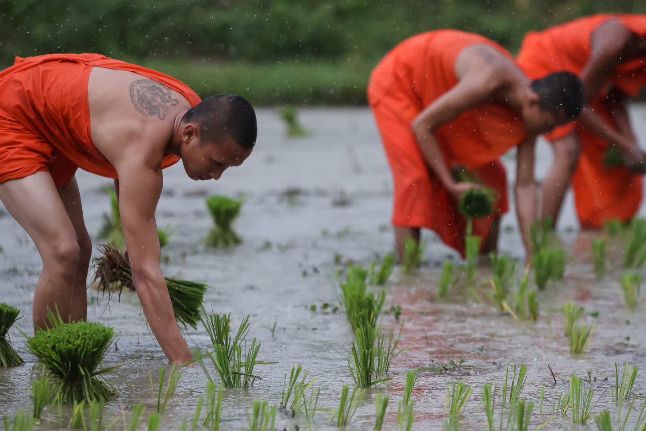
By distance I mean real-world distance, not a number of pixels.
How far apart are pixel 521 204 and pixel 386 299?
177 cm

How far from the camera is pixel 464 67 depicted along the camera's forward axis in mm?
10586

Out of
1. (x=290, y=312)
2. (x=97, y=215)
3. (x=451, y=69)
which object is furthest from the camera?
(x=97, y=215)

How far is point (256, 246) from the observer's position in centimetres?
1215

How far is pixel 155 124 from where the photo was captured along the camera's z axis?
6445 millimetres

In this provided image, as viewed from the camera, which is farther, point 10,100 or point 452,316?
point 452,316

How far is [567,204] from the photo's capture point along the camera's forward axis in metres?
17.6

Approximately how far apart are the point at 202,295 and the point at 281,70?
25.8 meters

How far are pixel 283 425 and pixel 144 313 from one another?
1.14m

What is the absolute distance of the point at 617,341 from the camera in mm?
8166

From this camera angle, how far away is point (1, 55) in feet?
110

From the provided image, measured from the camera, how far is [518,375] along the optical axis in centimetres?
670

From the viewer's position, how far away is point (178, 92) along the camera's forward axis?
6.98 m

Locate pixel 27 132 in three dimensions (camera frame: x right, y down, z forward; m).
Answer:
(-1.11, -0.31, 6.79)

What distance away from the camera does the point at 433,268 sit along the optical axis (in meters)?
11.5

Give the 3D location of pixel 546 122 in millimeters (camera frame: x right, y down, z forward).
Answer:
(1254, -519, 10091)

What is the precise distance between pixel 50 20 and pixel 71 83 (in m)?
28.8

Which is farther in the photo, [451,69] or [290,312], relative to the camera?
[451,69]

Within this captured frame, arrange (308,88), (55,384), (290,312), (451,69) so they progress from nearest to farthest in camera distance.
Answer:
1. (55,384)
2. (290,312)
3. (451,69)
4. (308,88)

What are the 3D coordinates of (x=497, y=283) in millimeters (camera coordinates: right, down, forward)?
(897, 349, 9273)

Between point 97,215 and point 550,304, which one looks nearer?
point 550,304

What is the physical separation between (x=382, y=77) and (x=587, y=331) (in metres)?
4.07

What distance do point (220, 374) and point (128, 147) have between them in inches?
33.9
